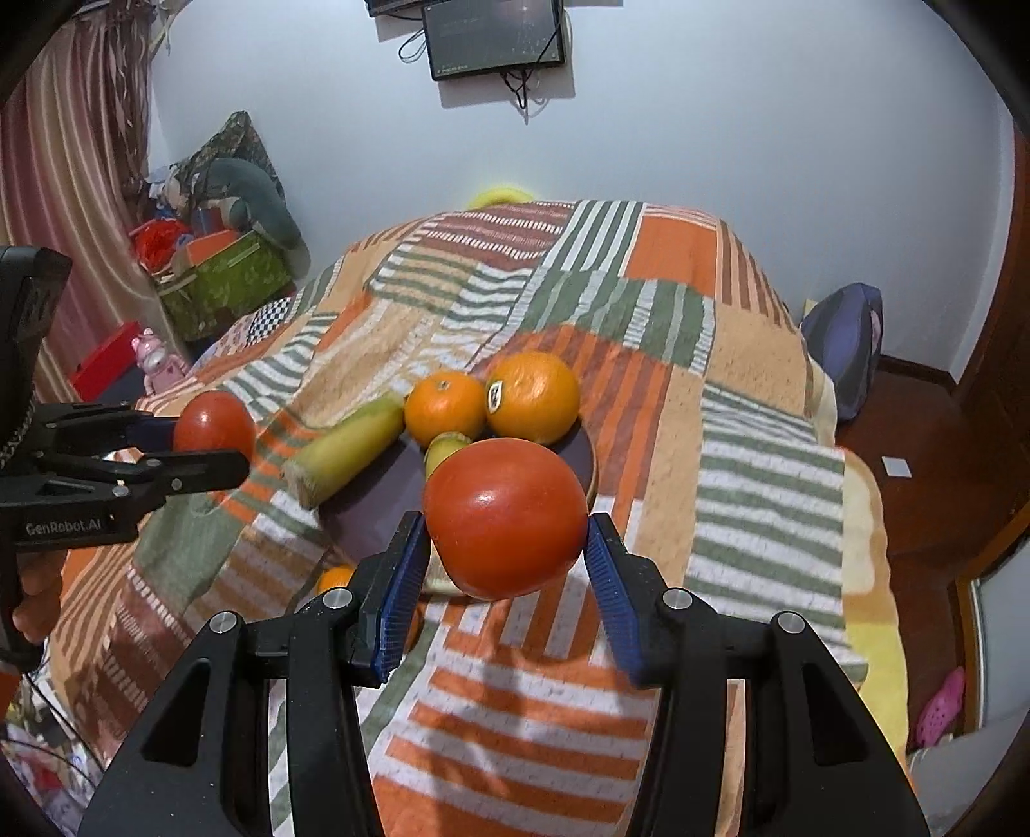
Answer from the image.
Tell me the width of the tomato at (506, 510) in the real world. (in centimetres) Roughly is fine.
Answer:
4 centimetres
I'm trying to figure out if the dark purple plate or the tomato at (506, 510) is closer to the camera. Which?
Answer:
The tomato
Work out how far the small orange fruit at (531, 387) is from the camera's viewpoint. (in centimetres) Roughly is fine.
Answer:
26 centimetres
